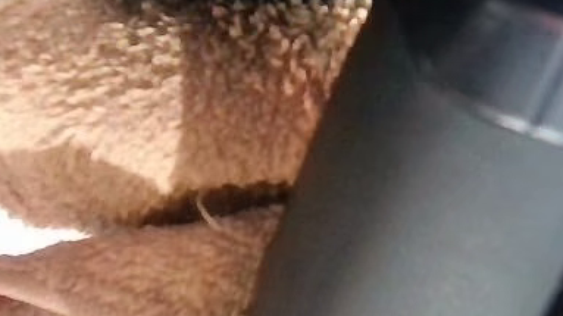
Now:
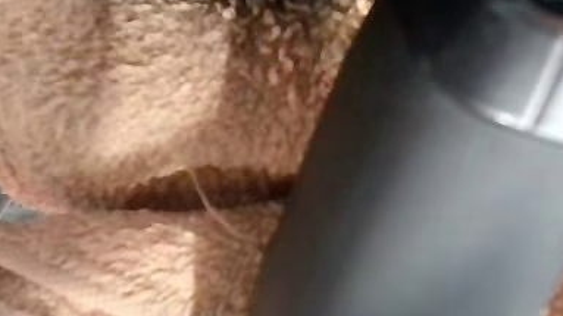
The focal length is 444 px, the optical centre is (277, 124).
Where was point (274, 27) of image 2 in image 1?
moved
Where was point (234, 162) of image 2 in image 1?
moved
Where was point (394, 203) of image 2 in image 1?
moved
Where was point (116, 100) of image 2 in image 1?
moved
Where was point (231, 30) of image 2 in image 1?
moved
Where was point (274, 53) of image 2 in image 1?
moved
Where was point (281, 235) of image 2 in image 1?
on the gripper
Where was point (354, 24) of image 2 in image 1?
moved
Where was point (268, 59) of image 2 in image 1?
moved
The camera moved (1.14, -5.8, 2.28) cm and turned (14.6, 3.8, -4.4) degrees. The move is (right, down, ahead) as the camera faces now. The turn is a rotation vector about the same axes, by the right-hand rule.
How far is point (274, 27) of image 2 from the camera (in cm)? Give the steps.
Match in image 1: it moved, so can't triangulate
Estimated depth ≈ 7.5 cm
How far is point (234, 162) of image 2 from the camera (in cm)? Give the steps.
Match in image 1: it moved, so can't triangulate
Estimated depth ≈ 7.8 cm
